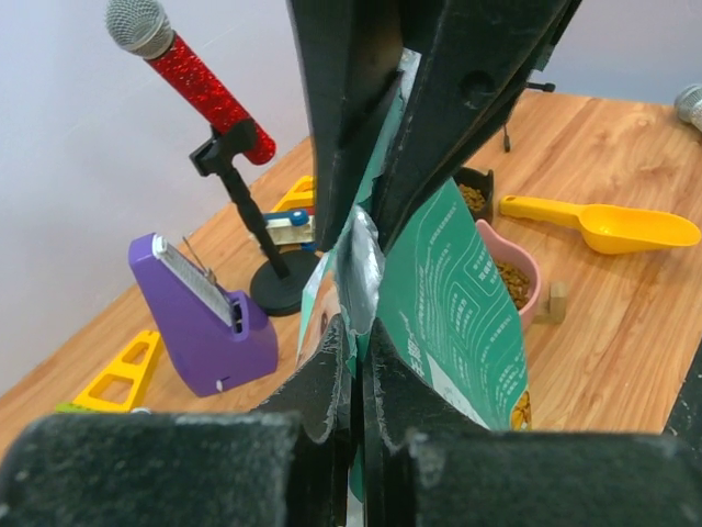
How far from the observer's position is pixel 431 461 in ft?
0.11

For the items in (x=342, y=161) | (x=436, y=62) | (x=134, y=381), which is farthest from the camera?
(x=134, y=381)

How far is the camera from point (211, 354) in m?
0.53

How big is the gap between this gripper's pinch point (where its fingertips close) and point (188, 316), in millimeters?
385

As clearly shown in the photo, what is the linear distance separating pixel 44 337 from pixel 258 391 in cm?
36.1

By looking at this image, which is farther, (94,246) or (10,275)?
(94,246)

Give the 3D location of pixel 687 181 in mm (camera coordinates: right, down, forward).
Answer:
(426, -103, 585)

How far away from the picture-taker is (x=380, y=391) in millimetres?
87

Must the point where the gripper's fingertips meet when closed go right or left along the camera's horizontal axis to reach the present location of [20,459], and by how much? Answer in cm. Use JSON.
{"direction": "left", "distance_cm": 2.6}

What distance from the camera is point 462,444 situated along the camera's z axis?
1.29 inches

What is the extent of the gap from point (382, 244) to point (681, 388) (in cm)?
42.5

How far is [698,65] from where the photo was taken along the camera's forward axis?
68.4 centimetres

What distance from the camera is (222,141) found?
0.51m

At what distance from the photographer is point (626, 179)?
616mm

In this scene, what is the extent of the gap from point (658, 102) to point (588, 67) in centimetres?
12.6

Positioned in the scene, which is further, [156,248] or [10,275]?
[10,275]

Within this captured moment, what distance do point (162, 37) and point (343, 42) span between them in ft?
1.22

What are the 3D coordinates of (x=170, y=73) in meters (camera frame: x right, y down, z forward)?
(-0.168, -0.177, 0.444)

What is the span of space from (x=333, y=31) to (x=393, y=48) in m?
0.03

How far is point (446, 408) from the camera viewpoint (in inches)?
3.05

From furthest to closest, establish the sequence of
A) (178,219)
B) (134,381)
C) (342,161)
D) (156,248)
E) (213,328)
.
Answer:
(178,219) → (134,381) → (213,328) → (156,248) → (342,161)

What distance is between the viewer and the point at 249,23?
0.77m

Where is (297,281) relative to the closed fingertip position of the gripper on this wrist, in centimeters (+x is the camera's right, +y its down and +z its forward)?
(-7.3, 0.5, 48.5)

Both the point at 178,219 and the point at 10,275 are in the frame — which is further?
the point at 178,219

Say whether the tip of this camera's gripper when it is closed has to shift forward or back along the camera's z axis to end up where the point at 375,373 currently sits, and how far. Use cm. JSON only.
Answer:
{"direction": "back", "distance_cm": 5.4}

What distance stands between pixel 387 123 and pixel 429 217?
6.9cm

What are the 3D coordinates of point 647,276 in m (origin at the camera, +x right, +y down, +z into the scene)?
(0.326, 0.014, 0.509)
